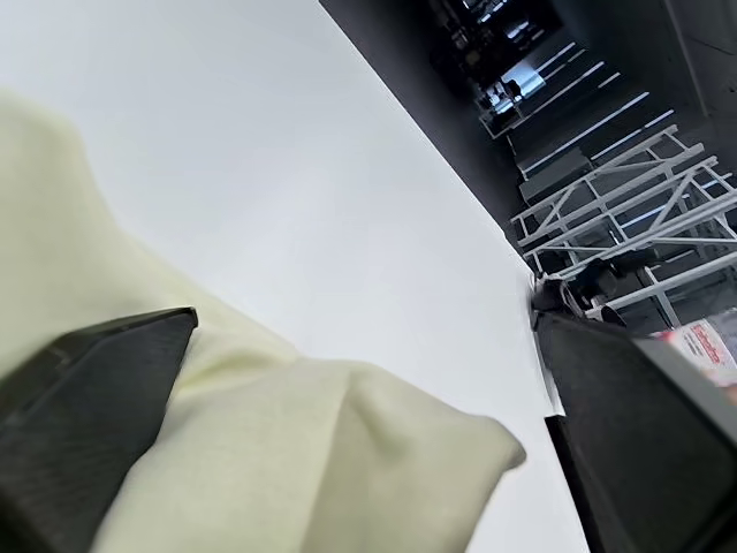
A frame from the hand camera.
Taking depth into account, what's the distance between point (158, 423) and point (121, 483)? ~1.4 cm
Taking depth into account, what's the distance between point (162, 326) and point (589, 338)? ~9.3 cm
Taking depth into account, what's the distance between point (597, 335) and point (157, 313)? ~9.5 cm
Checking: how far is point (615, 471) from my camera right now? The depth is 6.3 cm.
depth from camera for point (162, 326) Maybe 8.0 cm.
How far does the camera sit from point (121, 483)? Estimated at 6.8 cm.
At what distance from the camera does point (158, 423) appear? Estimated at 7.9 cm.
